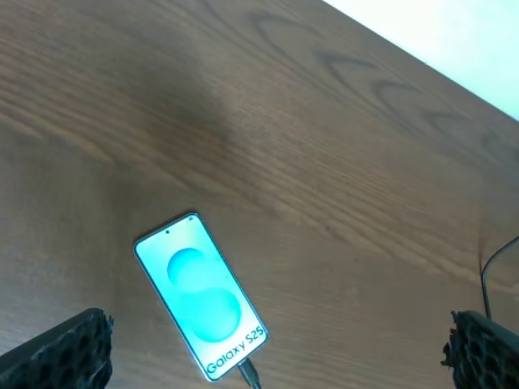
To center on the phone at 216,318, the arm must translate left.
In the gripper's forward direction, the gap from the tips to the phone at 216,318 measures 196 mm.
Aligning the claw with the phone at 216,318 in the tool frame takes 60 mm left and 183 mm down.
